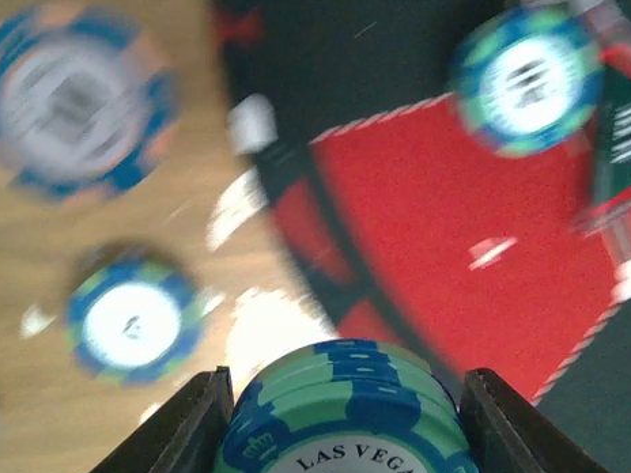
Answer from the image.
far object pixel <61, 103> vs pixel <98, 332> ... Pixel <98, 332>.
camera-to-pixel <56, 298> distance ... 17.4 cm.
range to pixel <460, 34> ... 16.2 cm.
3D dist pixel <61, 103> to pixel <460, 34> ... 11.6 cm.
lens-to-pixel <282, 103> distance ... 16.3 cm.
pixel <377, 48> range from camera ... 16.1 cm.
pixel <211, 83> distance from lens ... 16.1 cm.
